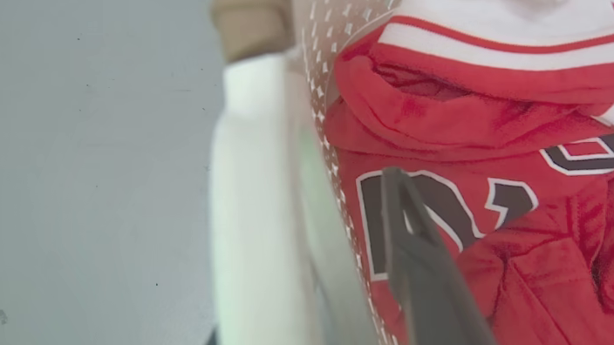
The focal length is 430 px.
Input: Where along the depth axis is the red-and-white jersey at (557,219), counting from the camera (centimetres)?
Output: 20.5 cm
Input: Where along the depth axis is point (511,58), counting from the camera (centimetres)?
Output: 20.4 cm
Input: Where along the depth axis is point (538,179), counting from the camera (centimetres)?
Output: 20.5 cm
